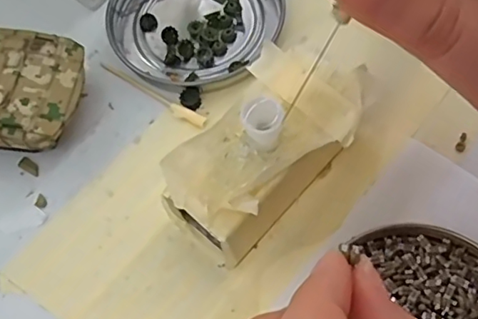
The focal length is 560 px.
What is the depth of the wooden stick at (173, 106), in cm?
24.6
